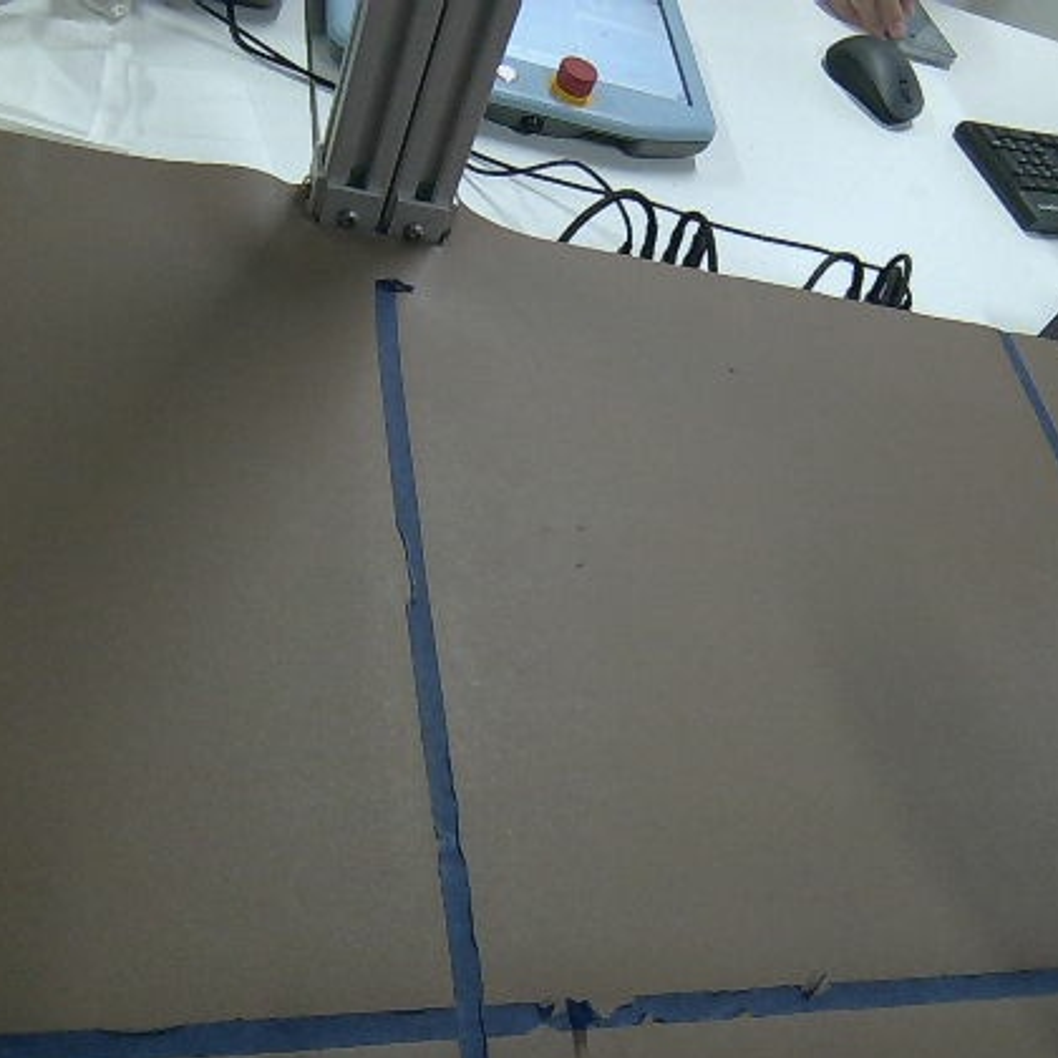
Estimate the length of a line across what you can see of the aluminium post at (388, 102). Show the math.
Physical span ≈ 6.4 cm
Edges: (335, 88), (476, 127)
Span in pixels = √((476 − 335)² + (127 − 88)²) = 146 px
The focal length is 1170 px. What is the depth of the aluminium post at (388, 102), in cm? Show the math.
Distance = focal length × physical span ÷ span in pixels = 1170 × 6.4 ÷ 146 = 51.3 cm
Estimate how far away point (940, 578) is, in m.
0.576
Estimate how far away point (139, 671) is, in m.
0.398
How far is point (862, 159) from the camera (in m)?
1.013
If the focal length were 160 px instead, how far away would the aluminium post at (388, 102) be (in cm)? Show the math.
Distance = focal length × physical span ÷ span in pixels = 160 × 6.4 ÷ 146 = 7.0 cm
